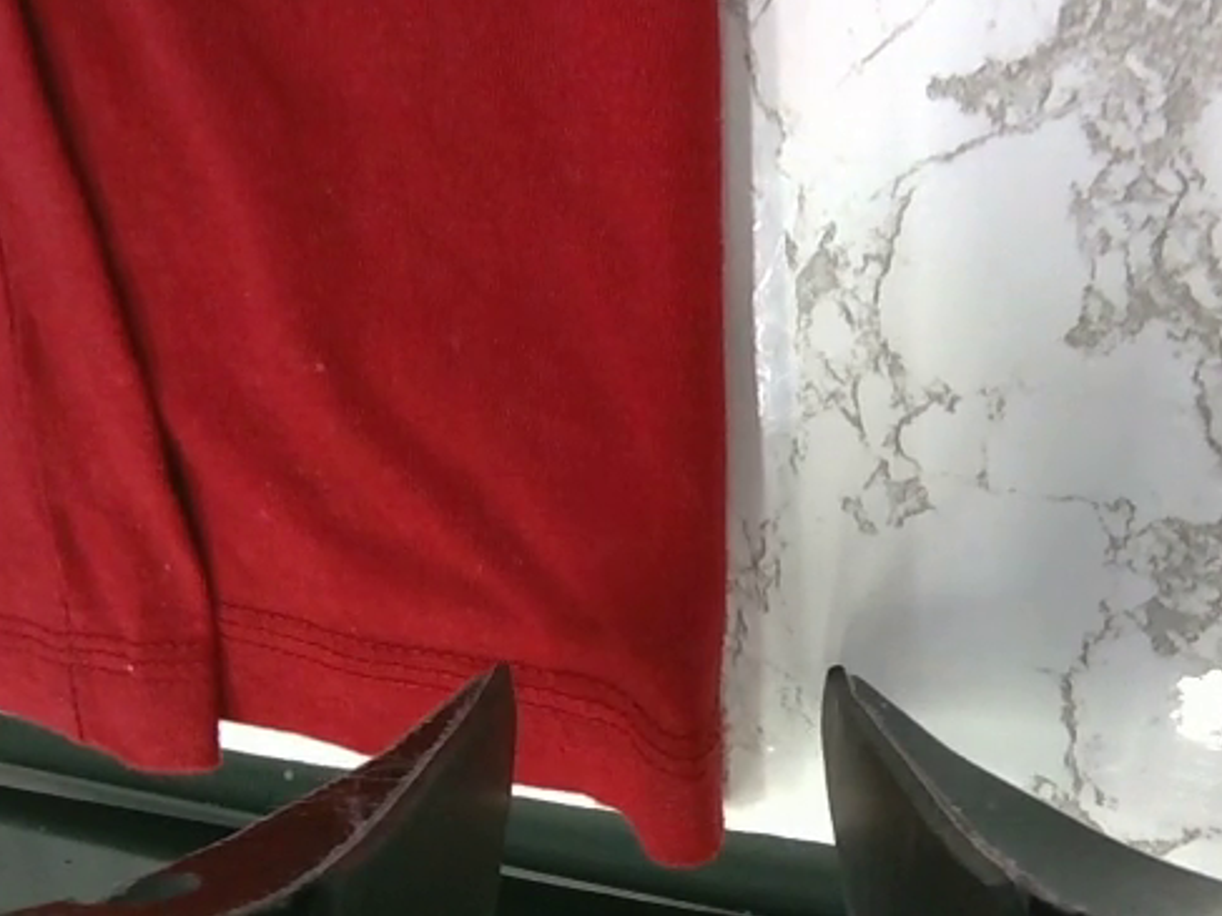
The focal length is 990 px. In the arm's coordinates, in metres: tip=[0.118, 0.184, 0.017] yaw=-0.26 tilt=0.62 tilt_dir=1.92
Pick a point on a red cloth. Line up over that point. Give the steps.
Red cloth: pixel (302, 345)
Going straight down, the gripper lands at: (677, 687)
Gap right in the picture ≈ -0.067 m
Gap up in the picture ≈ 0.048 m
Picture right, in the arm's axes = (cos(yaw), sin(yaw)) = (cos(-0.26), sin(-0.26)) = (0.966, -0.257)
Picture up, in the arm's axes = (-sin(yaw), cos(yaw)) = (0.257, 0.966)
Move = gap right * picture right + gap up * picture up = -0.067 * (0.966, -0.257) + 0.048 * (0.257, 0.966) = (-0.052, 0.064) m
Goal = tip + move = (0.118, 0.184) + (-0.052, 0.064) = (0.066, 0.248) m
Length of the move = sqrt((-0.052)^2 + 0.064^2) = 0.082 m
Lined up already (within 0.02 m)? 0.082 >= 0.02, so no
